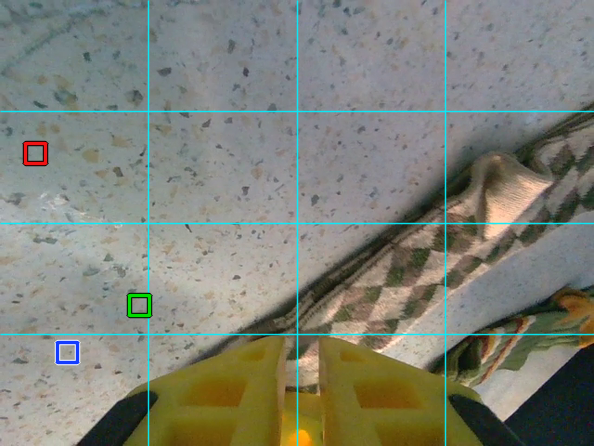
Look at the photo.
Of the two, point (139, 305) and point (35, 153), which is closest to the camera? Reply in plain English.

Between point (139, 305) and point (35, 153), the one closer to the camera is point (35, 153).

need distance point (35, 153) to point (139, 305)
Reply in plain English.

The segment joining point (35, 153) and point (139, 305) has a length of 5.7 cm.

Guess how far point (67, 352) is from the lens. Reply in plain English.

Point (67, 352) is at a depth of 11.4 cm.

